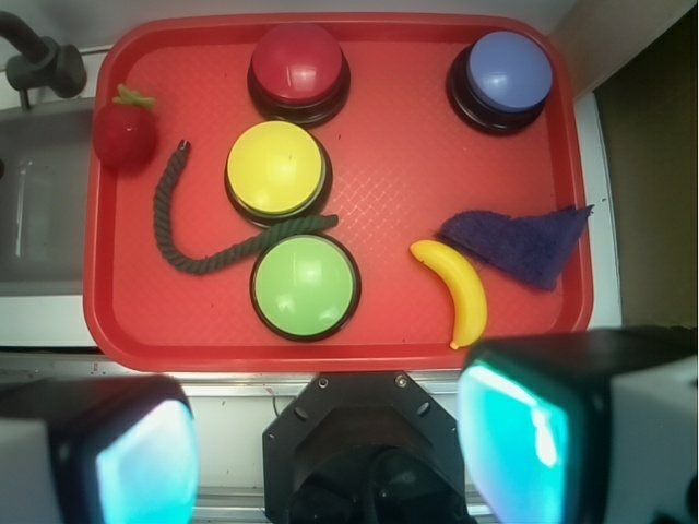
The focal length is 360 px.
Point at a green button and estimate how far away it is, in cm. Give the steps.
Pixel: (307, 277)
Opposite edges: (252, 287), (358, 287)
Span in pixels = 358 - 252 = 106 px
Real span ≈ 7.6 cm
Depth = focal length * real span / span in pixels = 360 * 7.6 / 106 = 25.8 cm
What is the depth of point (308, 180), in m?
0.262
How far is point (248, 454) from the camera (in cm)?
27.9
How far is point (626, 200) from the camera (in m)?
0.288
